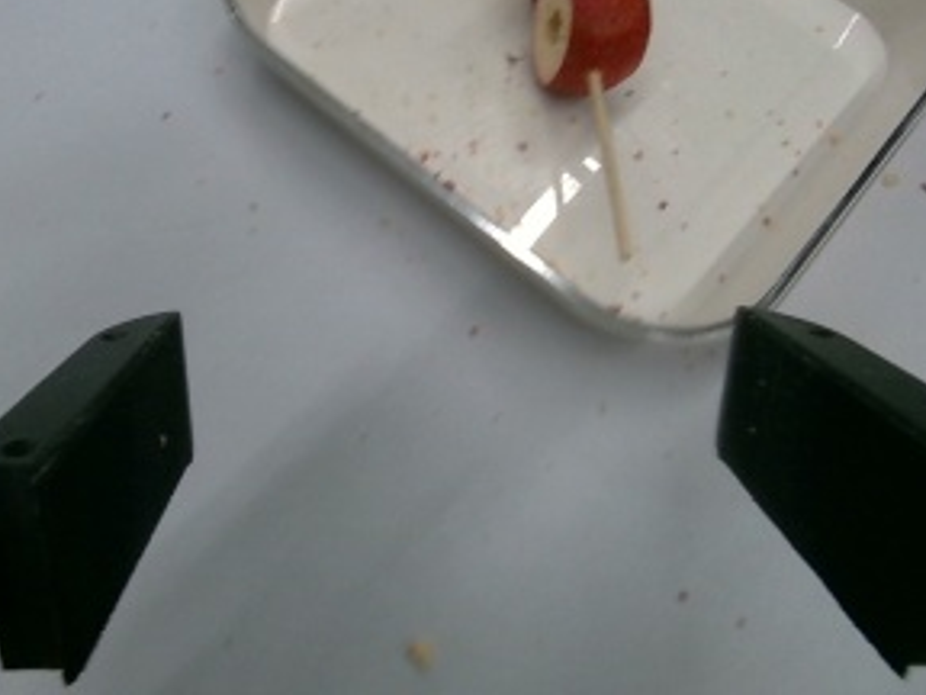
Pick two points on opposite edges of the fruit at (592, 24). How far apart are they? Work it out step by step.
Actual size ≈ 2.7 cm
Endpoints: (535, 24), (651, 24)
Apparent size = 651 - 535 = 116 px
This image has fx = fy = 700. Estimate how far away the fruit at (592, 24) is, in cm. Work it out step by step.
Depth = focal length * actual size / apparent size = 700 * 2.7 / 116 = 16.3 cm
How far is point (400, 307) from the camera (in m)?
0.154
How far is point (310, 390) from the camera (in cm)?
14.5
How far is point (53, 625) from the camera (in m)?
0.066
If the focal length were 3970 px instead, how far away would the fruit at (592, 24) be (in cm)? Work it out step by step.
Depth = focal length * actual size / apparent size = 3970 * 2.7 / 116 = 92.4 cm
